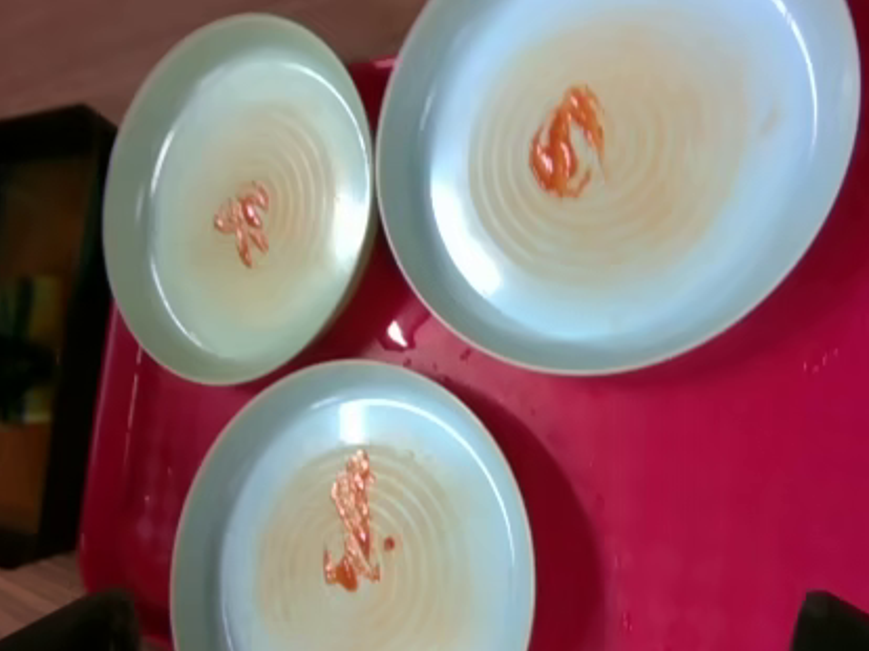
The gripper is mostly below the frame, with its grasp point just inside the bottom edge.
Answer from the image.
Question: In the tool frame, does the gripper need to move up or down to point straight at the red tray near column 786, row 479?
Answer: down

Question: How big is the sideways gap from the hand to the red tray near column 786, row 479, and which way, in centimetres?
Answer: right 11.3 centimetres

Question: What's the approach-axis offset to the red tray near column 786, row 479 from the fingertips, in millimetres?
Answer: 131 millimetres

